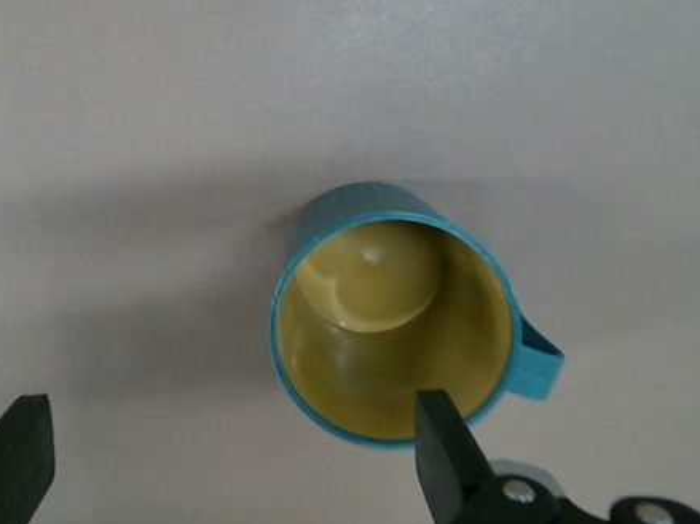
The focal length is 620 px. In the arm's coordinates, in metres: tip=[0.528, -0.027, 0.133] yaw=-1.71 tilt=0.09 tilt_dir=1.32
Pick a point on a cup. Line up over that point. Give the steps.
Cup: at (393, 305)
Where the gripper would land: (276, 271)
Offset right in the image ~ 0.056 m
Offset up in the image ~ -0.014 m
Image right, in the arm's axes = (cos(yaw), sin(yaw)) = (cos(-1.71), sin(-1.71)) = (-0.139, -0.990)
Image up, in the arm's axes = (-sin(yaw), cos(yaw)) = (0.990, -0.139)
Move = offset right * image right + offset up * image up = 0.056 * (-0.139, -0.990) + (-0.014) * (0.990, -0.139) = (-0.022, -0.053) m
Target = tip + move = (0.528, -0.027) + (-0.022, -0.053) = (0.506, -0.080) m
Distance to move = sqrt((-0.022)**2 + (-0.053)**2) = 0.057 m
Lined up to begin with (within 0.02 m)? 0.057 >= 0.02, so no
